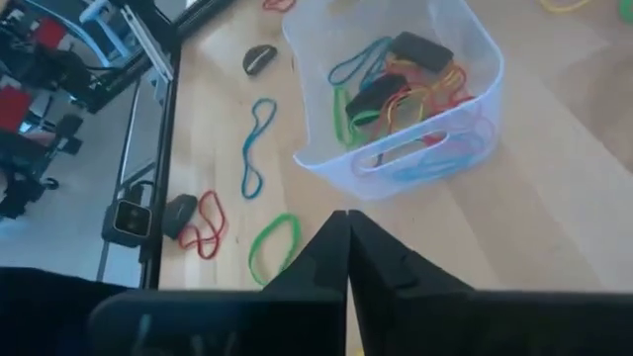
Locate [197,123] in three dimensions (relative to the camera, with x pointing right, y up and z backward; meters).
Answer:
(-0.174, 0.082, -0.477)

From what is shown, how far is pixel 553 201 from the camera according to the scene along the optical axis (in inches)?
7.87

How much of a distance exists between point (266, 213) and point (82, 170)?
2963 millimetres

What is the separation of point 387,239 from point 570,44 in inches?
10.25

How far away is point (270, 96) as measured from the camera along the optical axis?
1.343 feet

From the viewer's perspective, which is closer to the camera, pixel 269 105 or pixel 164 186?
pixel 269 105

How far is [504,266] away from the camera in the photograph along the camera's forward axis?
19.8 centimetres

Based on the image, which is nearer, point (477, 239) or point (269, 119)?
point (477, 239)

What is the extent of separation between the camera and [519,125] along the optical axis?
0.231 meters

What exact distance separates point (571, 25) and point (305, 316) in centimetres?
31.8

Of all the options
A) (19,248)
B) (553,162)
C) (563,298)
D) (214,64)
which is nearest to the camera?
(563,298)

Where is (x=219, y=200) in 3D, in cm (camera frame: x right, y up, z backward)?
(-11.0, -2.6, -37.1)

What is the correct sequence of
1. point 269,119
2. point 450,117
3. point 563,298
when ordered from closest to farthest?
point 563,298, point 450,117, point 269,119

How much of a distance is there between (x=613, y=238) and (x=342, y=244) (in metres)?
0.189

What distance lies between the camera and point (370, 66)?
336mm

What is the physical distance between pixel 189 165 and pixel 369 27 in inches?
11.27

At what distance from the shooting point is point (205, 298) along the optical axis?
1.41 inches

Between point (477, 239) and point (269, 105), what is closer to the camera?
point (477, 239)

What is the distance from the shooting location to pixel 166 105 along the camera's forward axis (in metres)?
0.550

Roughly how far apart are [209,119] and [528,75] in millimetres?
386

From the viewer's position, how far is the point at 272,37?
0.473 meters

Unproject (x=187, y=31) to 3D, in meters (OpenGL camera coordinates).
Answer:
(-0.258, 0.298, -0.648)

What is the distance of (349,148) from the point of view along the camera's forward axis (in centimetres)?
30.2
